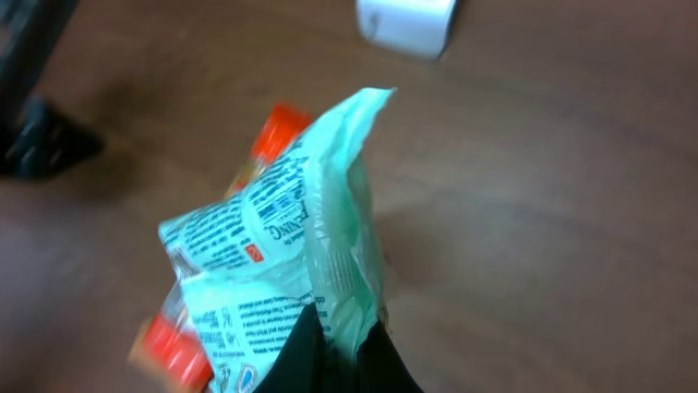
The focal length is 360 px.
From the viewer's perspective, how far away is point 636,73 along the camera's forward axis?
1.024 feet

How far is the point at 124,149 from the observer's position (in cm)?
43.4

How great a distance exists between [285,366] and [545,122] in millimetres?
340

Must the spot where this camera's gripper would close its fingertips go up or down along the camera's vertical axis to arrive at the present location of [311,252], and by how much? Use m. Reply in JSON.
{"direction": "up", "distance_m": 0.022}

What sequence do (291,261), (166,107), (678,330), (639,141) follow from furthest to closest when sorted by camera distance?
(166,107) → (639,141) → (678,330) → (291,261)

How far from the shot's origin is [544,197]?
315 mm

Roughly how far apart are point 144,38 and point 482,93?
42.0cm

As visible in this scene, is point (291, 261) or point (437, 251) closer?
point (291, 261)

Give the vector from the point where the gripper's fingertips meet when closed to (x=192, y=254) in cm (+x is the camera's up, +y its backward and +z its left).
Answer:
(1.5, -2.4, 5.1)

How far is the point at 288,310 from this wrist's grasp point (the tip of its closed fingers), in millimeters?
18

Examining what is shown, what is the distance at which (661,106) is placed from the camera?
304mm

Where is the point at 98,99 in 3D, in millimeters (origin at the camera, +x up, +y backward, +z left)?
(124, -456, 322)

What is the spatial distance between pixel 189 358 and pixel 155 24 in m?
0.405

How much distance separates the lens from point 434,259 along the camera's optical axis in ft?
1.081

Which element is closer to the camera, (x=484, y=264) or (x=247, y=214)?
(x=247, y=214)

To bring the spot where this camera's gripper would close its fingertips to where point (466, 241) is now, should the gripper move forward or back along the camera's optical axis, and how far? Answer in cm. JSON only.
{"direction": "forward", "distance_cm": 23.0}

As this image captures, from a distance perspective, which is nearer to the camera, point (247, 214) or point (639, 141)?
point (247, 214)

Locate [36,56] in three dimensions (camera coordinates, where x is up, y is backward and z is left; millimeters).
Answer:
(191, -483, 426)

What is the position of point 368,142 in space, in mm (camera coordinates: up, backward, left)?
(54, -361, -23)

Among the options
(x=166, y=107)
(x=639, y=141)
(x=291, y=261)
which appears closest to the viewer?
(x=291, y=261)

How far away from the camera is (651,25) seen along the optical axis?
0.315m

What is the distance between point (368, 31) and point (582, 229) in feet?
0.888

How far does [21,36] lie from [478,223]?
0.613 m

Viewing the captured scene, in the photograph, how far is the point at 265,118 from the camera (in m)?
0.393

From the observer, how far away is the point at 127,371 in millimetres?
389

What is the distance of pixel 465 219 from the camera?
32.8 cm

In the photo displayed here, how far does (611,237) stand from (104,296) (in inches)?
20.80
